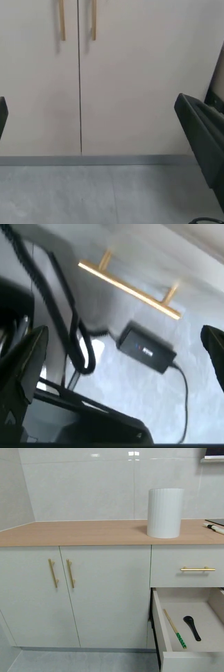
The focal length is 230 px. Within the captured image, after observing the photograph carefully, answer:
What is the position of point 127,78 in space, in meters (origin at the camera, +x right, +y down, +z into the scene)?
(0.043, -0.106, 0.718)

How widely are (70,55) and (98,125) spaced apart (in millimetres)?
278

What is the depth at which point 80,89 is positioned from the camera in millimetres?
716

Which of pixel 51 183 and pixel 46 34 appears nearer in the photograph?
pixel 46 34

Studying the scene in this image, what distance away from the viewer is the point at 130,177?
0.96 meters

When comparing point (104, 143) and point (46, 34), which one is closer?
point (46, 34)

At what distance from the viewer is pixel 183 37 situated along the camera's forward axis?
670 mm

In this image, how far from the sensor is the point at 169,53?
69.2 centimetres

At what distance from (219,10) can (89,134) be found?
0.54 m

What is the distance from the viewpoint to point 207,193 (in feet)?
3.11

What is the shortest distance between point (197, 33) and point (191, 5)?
0.08 m

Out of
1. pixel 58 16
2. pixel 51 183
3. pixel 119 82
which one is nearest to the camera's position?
pixel 58 16

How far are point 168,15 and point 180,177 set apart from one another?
0.66 metres

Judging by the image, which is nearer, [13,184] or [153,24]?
[153,24]

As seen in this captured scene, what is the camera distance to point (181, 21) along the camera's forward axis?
642mm

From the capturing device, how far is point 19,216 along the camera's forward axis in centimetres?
78.8

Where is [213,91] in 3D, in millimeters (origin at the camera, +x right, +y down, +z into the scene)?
(316, -66, 777)

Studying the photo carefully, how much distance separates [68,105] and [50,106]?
0.06 m

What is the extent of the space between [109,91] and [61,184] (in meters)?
0.45

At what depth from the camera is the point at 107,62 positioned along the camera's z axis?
679 millimetres

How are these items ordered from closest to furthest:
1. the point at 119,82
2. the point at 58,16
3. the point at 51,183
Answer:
1. the point at 58,16
2. the point at 119,82
3. the point at 51,183

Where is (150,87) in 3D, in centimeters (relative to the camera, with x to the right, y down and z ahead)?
(11.9, -7.8, 75.1)

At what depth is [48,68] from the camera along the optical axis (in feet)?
2.16
